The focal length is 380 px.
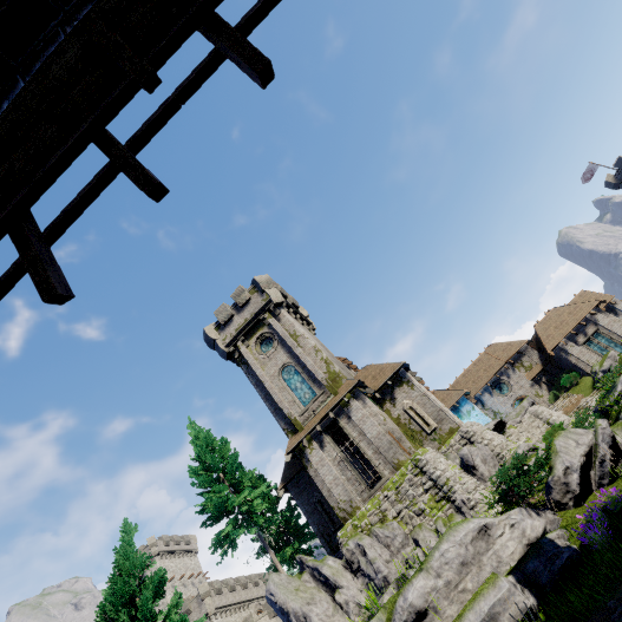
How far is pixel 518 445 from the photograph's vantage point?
19.9 m

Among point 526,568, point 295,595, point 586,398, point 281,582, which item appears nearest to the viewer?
point 526,568

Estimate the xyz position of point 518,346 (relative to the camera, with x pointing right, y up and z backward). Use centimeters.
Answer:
(2259, -396, -4066)

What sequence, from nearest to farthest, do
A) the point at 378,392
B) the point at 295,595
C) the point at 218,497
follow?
the point at 295,595 → the point at 218,497 → the point at 378,392

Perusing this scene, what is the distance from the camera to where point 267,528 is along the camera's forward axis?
87.5ft

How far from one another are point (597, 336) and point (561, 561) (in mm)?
33998

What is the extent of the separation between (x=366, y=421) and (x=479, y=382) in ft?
76.3

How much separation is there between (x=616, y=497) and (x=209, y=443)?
23560mm

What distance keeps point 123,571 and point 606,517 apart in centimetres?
1651

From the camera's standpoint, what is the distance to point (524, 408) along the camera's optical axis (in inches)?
1110

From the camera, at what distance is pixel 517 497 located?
36.4 ft

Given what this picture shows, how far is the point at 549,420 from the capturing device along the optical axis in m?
26.6

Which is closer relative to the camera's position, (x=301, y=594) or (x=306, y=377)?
(x=301, y=594)

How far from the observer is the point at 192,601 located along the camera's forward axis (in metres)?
51.6

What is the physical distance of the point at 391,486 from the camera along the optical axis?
2085cm

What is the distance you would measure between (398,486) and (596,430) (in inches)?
446

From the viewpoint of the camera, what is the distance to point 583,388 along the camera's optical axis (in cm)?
3254

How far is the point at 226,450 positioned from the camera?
27051mm

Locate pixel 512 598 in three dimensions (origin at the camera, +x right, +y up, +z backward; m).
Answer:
(4.51, -6.46, -8.23)

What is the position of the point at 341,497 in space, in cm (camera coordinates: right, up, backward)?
(182, -1112, -2213)

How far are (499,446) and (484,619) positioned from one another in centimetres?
1469

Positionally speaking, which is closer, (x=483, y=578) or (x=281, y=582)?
(x=483, y=578)

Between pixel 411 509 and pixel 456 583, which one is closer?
pixel 456 583
